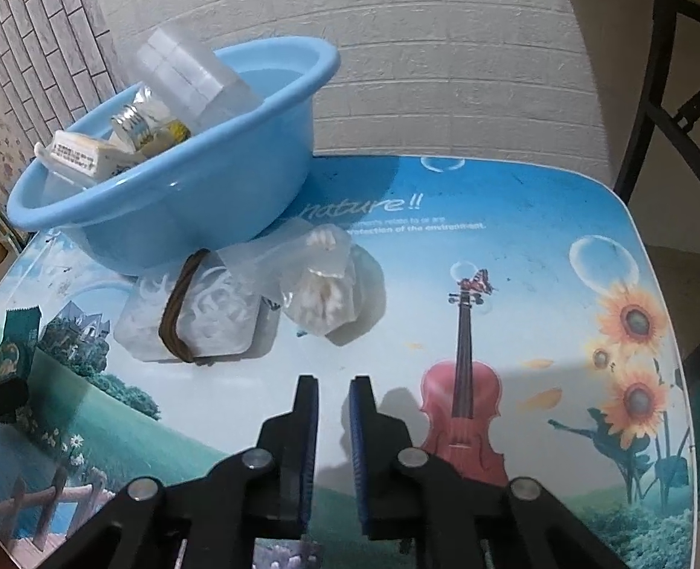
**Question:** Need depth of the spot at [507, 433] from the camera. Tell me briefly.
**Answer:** It's roughly 13.6 cm from the lens.

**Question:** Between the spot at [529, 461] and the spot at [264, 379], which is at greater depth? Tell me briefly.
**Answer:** The spot at [264, 379], by depth.

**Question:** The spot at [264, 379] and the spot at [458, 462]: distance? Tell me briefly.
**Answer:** Estimated: 9.5 cm.

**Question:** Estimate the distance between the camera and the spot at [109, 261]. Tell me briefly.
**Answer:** About 19.6 cm from the camera.

